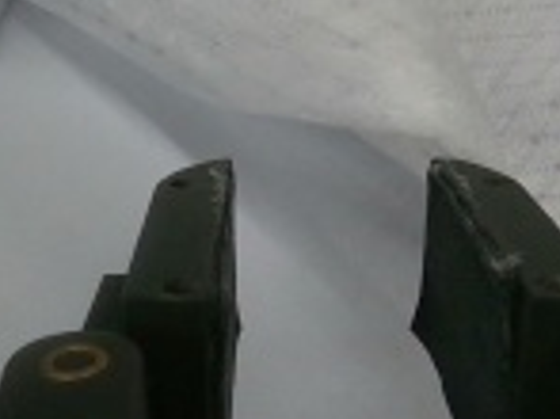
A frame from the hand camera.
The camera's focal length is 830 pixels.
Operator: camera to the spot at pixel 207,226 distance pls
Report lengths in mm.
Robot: 88 millimetres
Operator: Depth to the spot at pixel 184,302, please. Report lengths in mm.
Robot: 74 millimetres
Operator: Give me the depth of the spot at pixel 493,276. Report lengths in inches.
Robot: 3.1 inches
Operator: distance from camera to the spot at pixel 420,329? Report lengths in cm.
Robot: 11.5 centimetres
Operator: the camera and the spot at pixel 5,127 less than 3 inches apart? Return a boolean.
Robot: false
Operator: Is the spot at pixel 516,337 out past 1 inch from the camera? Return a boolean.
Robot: true
